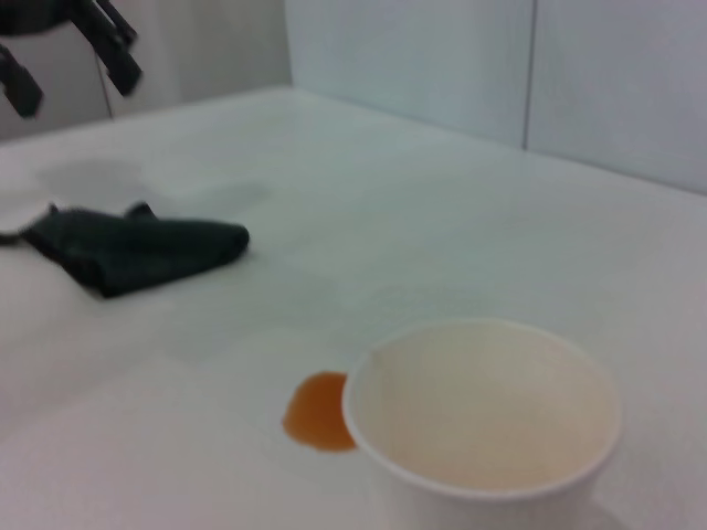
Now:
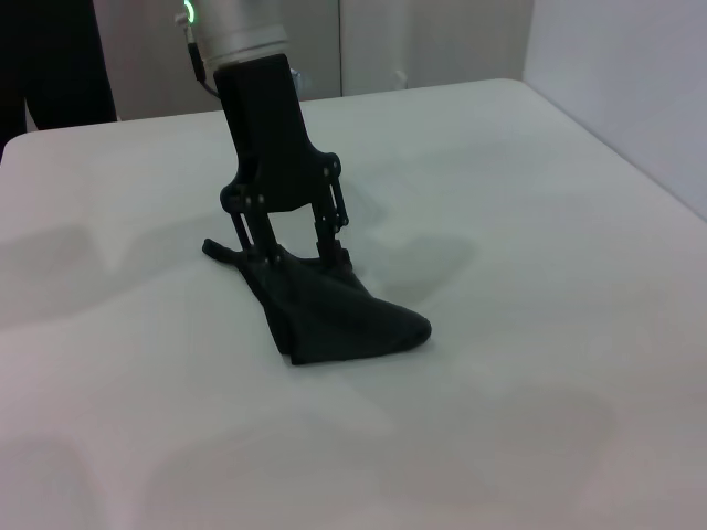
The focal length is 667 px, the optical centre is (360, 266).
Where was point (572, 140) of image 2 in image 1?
[348, 109]
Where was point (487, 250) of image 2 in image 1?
[291, 186]
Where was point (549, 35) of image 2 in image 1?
[304, 31]
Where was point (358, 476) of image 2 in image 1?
[199, 359]
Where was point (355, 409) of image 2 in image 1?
[184, 315]
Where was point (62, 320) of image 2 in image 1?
out of view
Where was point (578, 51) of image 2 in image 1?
[332, 34]
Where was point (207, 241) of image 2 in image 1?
out of view
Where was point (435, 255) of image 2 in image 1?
[242, 198]
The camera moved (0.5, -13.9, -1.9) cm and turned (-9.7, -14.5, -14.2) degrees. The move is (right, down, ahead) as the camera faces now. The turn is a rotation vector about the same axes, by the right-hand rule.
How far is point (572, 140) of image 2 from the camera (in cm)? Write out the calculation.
Same point in image 1: (348, 109)
Lens distortion: small
With the camera's turn undone = (348, 109) rotated by (9.7, 14.5, 14.2) degrees = (581, 0)
Parallax in y = 0 − 140 = -140 px
Pixels from centre = 0 − 266 = -266 px
Depth = (focal length × move down − pixels from centre × move ahead) / parallax = (667 × (-13.9) − (-266) × (-1.9)) / (-140) = (-9271.3 − 505.4) / (-140) = -9776.7 / (-140) = 69.8 cm
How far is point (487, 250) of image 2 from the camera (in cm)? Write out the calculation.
Same point in image 1: (291, 186)
Lens distortion: small
With the camera's turn undone = (291, 186) rotated by (9.7, 14.5, 14.2) degrees = (498, 73)
Parallax in y = 73 − 250 = -177 px
Pixels from centre = 73 − 266 = -193 px
Depth = (focal length × move down − pixels from centre × move ahead) / parallax = (667 × (-13.9) − (-193) × (-1.9)) / (-177) = (-9271.3 − 366.7) / (-177) = -9638 / (-177) = 54.5 cm
